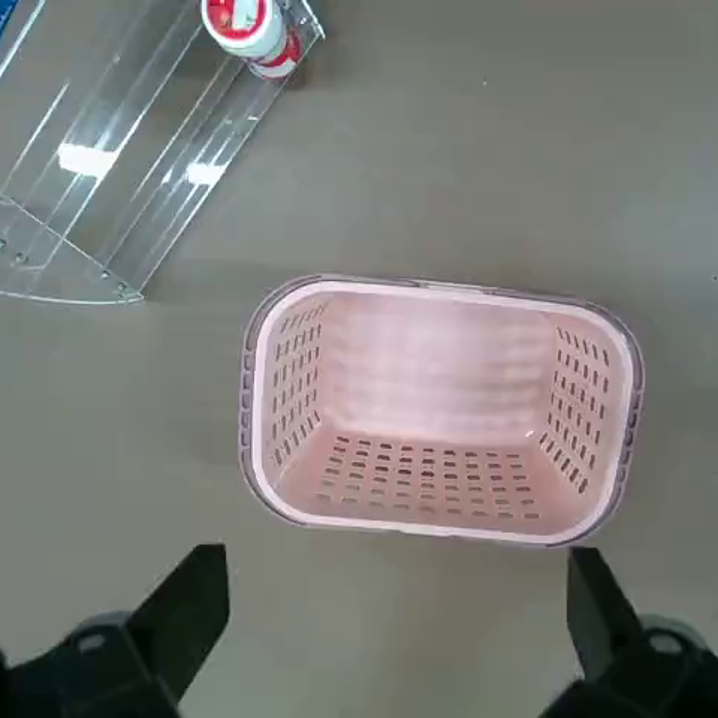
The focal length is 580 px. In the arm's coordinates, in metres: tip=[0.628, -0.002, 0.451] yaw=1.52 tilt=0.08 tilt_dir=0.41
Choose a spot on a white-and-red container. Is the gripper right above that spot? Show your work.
White-and-red container: at (247, 29)
Where the gripper would land: (416, 331)
Offset right in the picture ~ -0.121 m
Offset up in the picture ~ 0.244 m
Picture right, in the arm's axes = (cos(yaw), sin(yaw)) = (cos(1.52), sin(1.52)) = (0.051, 0.999)
Picture up, in the arm's axes = (-sin(yaw), cos(yaw)) = (-0.999, 0.051)
Move = offset right * picture right + offset up * picture up = -0.121 * (0.051, 0.999) + 0.244 * (-0.999, 0.051) = (-0.250, -0.108) m
New position = tip + move = (0.628, -0.002) + (-0.250, -0.108) = (0.378, -0.110) m
Distance to move = sqrt((-0.250)**2 + (-0.108)**2) = 0.272 m
Lined up (within 0.02 m)? 0.272 >= 0.02, so no
